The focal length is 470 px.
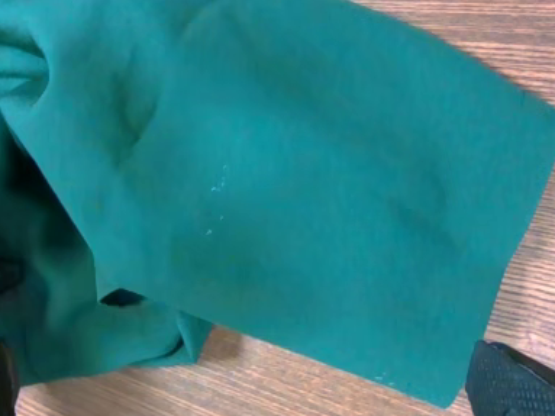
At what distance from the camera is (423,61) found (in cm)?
23.7

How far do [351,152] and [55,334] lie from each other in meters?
0.232

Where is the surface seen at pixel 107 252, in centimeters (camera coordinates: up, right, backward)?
(-2.5, -9.6, -26.3)

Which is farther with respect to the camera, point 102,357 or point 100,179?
point 102,357

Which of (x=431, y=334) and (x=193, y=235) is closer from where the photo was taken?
(x=431, y=334)

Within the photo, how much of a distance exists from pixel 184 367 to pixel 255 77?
0.604ft

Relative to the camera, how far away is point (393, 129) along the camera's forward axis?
240 mm

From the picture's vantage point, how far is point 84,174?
0.262 m

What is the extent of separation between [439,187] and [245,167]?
99 millimetres

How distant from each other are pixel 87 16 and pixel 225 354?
21.9 cm

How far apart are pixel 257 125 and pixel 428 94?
0.088 meters

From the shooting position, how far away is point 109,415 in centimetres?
32.1

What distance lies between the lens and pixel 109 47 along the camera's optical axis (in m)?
0.264

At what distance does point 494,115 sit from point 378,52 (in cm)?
6.4

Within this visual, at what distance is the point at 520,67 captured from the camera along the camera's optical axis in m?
0.229

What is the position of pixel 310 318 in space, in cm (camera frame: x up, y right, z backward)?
(-5.7, 1.7, -24.9)

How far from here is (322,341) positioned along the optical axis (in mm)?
249

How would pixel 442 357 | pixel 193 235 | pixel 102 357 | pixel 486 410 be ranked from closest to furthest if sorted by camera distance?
pixel 486 410
pixel 442 357
pixel 193 235
pixel 102 357

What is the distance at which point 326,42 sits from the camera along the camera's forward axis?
249 mm

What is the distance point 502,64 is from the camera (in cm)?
23.1

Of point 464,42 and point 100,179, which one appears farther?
point 100,179

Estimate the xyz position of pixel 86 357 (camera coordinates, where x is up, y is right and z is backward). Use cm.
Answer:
(-10.0, -12.8, -31.1)

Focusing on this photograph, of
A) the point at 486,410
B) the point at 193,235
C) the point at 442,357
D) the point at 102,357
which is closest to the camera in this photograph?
the point at 486,410
